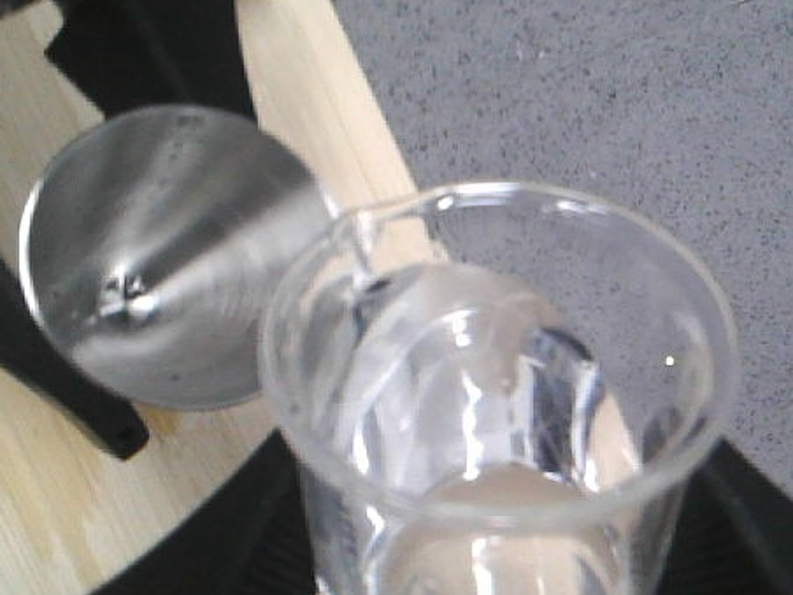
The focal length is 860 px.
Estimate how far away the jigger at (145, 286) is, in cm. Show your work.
True size ≈ 4.3 cm
Endpoints: (104, 382), (222, 112)
Apparent size = sqrt((222 - 104)^2 + (382 - 112)^2) = 295 px
Distance from the camera = focal length * true size / apparent size = 860 * 4.3 / 295 = 12.5 cm
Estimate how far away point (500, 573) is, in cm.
10.4
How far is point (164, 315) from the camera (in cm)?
13.7
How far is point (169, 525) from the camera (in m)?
0.253
